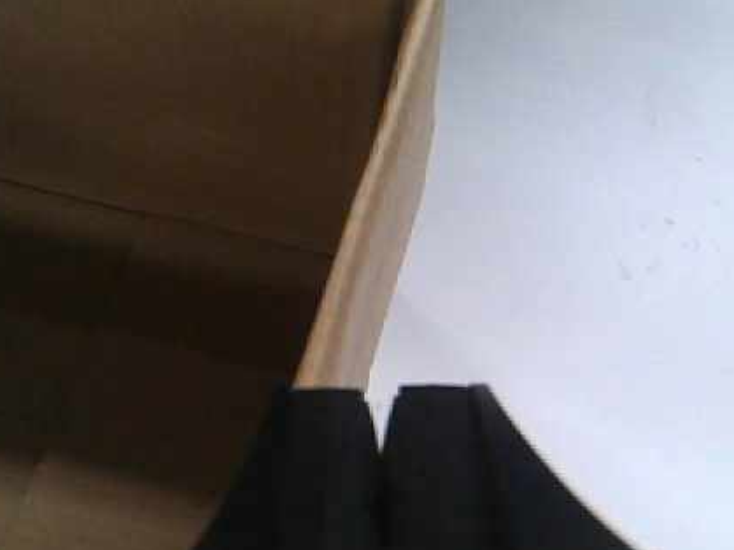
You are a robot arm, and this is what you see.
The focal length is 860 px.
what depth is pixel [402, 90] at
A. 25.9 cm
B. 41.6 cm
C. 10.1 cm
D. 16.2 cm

A

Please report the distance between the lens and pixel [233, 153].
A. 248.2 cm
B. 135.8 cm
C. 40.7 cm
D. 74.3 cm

C

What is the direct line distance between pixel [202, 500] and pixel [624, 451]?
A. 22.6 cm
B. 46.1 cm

A

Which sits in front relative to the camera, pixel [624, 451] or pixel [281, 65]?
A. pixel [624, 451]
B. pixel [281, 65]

B

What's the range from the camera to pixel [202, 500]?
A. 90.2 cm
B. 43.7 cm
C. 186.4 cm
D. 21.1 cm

B

